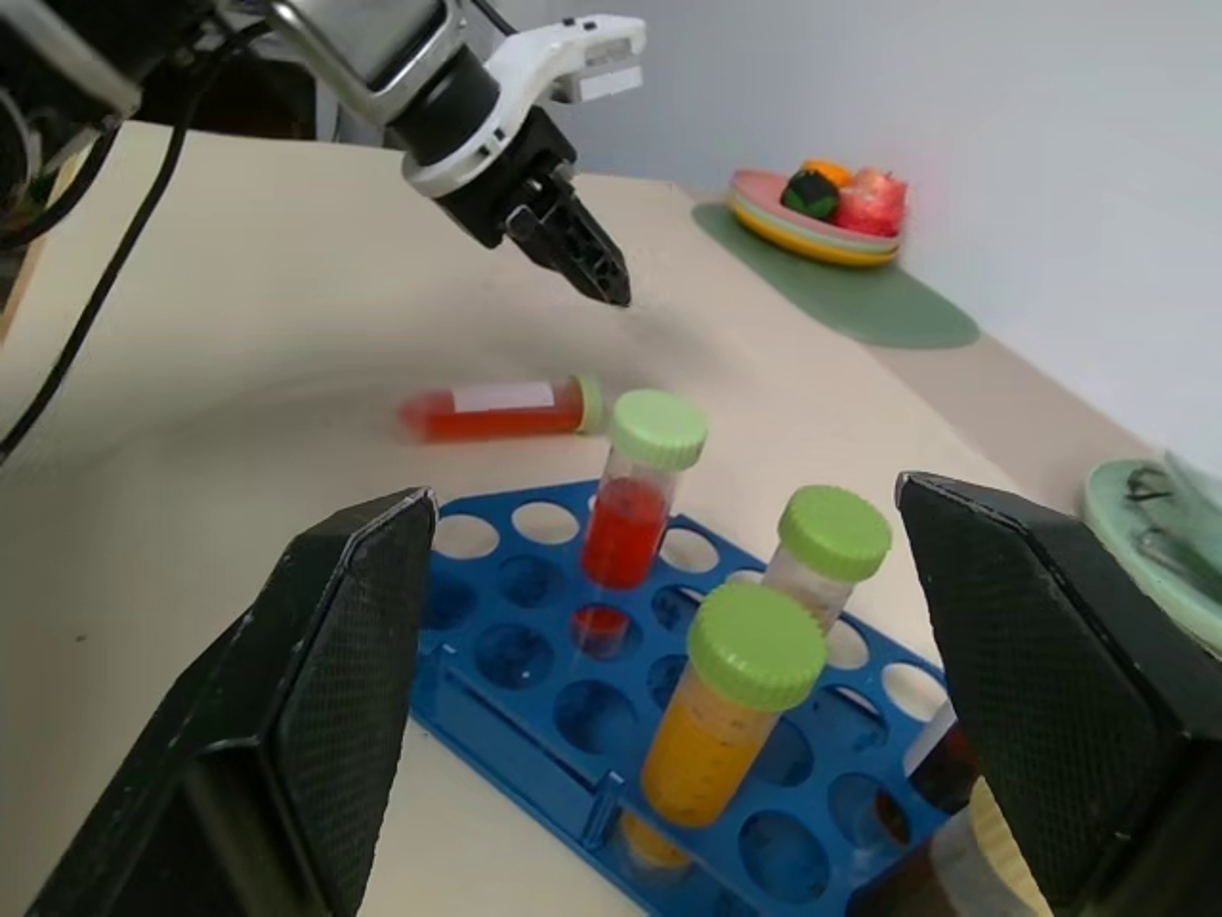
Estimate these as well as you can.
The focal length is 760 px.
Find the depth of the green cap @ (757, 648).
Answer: 0.186m.
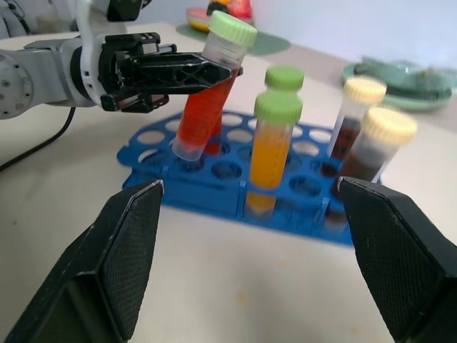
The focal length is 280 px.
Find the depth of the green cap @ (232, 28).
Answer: 0.175m.
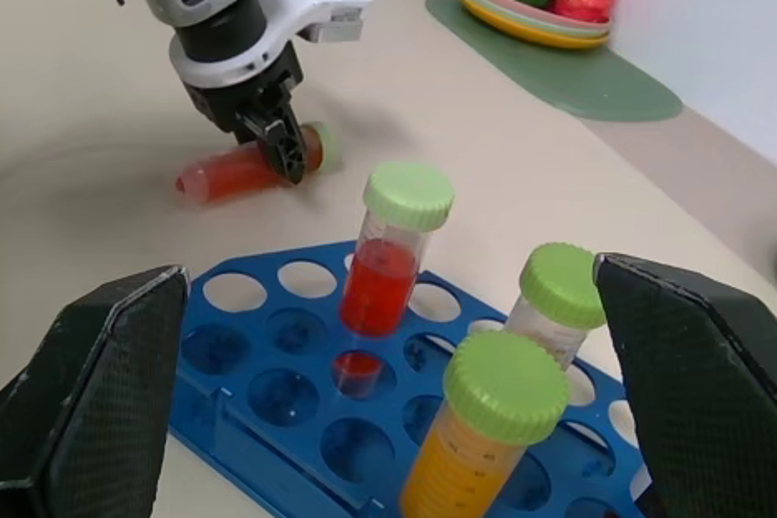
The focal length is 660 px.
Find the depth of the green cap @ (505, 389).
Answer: 0.181m.
